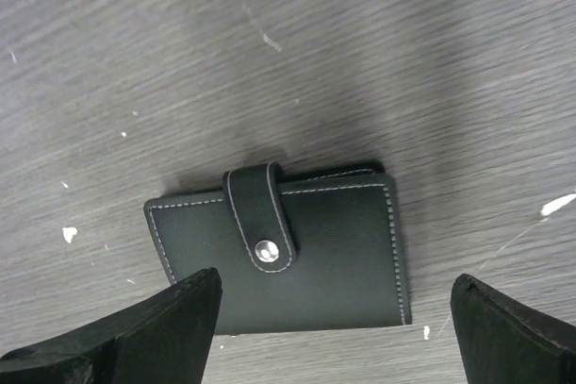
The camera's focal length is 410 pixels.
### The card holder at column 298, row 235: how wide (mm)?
105

